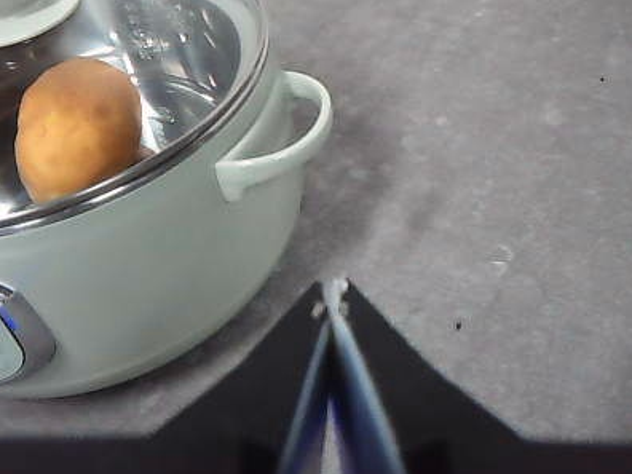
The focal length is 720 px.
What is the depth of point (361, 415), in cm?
9.4
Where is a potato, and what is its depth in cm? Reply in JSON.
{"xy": [80, 114], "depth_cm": 36.9}
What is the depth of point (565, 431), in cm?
33.4
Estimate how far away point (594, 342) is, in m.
0.37
